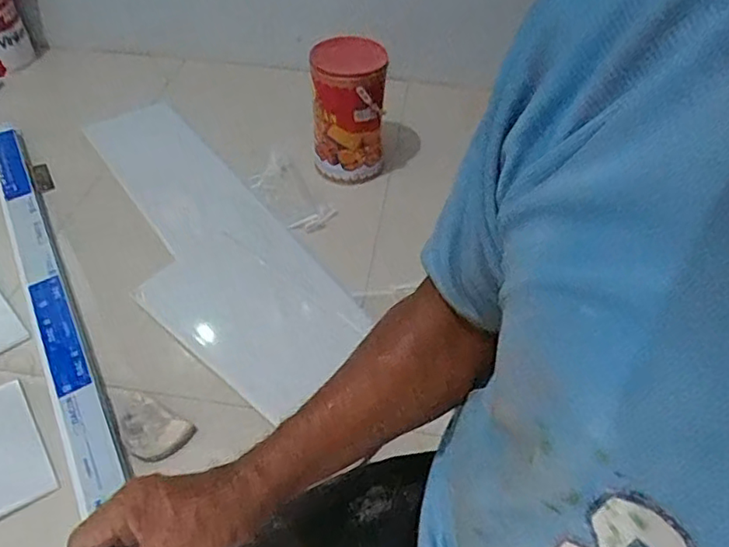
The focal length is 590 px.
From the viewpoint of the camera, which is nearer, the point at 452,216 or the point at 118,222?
the point at 452,216

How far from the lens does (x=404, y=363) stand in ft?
1.526

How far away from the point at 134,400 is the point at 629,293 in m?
0.792

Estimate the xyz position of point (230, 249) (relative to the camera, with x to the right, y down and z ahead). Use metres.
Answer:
(-0.245, -0.045, 1.081)

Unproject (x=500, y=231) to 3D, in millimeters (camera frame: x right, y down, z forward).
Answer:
(67, -21, 294)

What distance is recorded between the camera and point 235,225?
1.118 m

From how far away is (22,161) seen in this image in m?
1.201

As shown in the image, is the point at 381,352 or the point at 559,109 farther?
the point at 381,352

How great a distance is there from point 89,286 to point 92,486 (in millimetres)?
562

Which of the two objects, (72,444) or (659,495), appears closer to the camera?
(659,495)

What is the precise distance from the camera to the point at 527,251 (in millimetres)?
265

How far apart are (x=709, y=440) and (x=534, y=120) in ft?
0.472

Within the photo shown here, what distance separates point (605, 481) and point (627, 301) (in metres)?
0.074

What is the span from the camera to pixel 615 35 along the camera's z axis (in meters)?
0.226

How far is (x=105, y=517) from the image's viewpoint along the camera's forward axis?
1.414 feet

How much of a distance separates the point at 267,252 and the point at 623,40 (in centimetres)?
91.6

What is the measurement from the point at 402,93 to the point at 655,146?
3.930ft

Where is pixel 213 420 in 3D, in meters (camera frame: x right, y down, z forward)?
(-0.221, 0.215, 0.862)

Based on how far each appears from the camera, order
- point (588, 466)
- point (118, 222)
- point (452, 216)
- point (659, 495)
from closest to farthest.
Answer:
point (659, 495) → point (588, 466) → point (452, 216) → point (118, 222)

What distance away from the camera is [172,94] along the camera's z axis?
4.813 ft

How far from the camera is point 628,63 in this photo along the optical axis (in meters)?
0.222

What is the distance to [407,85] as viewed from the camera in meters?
1.358

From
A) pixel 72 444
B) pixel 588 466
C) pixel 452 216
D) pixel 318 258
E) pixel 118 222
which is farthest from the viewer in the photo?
pixel 118 222
